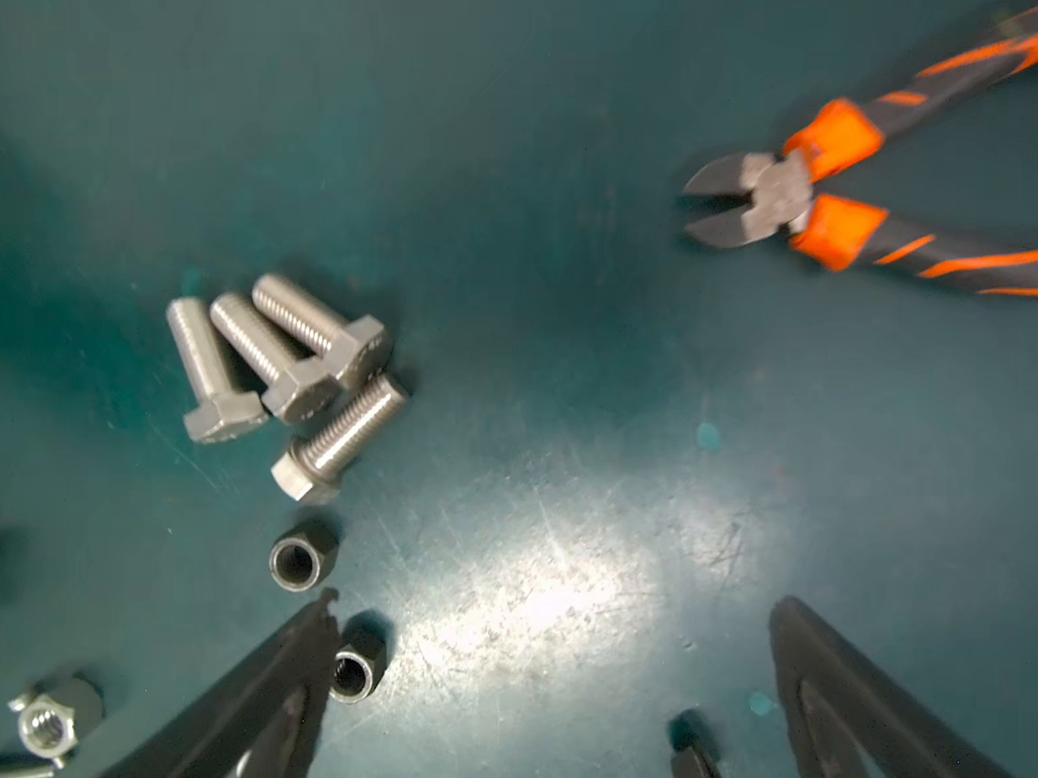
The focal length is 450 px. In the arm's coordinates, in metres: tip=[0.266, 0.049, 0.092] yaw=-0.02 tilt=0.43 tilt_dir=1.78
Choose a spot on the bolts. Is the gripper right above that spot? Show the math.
Bolts: pixel (255, 353)
Going straight down, the gripper lands at: (568, 497)
Offset right in the image ≈ -0.114 m
Offset up in the image ≈ 0.054 m
Image right, in the arm's axes = (cos(yaw), sin(yaw)) = (cos(-0.02), sin(-0.02)) = (1.000, -0.020)
Image up, in the arm's axes = (-sin(yaw), cos(yaw)) = (0.020, 1.000)
Move = offset right × image right + offset up × image up = -0.114 × (1.000, -0.020) + 0.054 × (0.020, 1.000) = (-0.113, 0.056) m
New position = tip + move = (0.266, 0.049) + (-0.113, 0.056) = (0.153, 0.105) m
Distance to move = √((-0.113)² + 0.056²) = 0.126 m
Lined up (within 0.02 m)? 0.126 ≥ 0.02, so no
